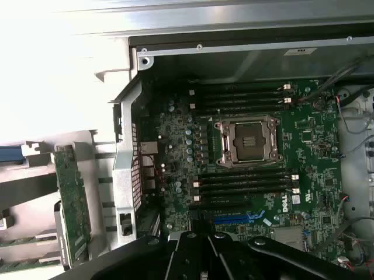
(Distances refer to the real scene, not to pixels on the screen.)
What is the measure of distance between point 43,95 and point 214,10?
31.5 centimetres

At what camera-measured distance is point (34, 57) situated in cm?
37.3

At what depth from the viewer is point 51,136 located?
14.40 inches

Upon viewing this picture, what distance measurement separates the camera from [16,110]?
0.371 metres

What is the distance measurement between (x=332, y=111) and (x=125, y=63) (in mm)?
325

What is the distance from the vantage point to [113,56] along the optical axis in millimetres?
204

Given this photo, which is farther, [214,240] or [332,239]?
[332,239]

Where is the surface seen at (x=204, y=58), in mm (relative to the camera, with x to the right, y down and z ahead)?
(20, -96, 258)

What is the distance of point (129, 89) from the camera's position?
0.708ft

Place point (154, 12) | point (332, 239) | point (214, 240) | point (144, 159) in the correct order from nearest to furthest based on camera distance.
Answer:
point (214, 240)
point (154, 12)
point (144, 159)
point (332, 239)

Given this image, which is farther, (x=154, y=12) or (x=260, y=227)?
(x=260, y=227)

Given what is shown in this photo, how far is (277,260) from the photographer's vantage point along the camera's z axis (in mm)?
87

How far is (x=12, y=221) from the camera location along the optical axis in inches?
14.08

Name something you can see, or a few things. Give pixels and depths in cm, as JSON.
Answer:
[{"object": "open processor socket", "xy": [248, 140], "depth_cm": 35.3}, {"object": "green motherboard", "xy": [309, 140], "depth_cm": 35.7}]

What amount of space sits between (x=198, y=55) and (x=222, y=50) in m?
0.044

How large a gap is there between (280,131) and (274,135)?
0.044ft

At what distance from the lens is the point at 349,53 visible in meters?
0.264

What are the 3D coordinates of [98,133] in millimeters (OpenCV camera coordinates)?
(-142, -16, 372)
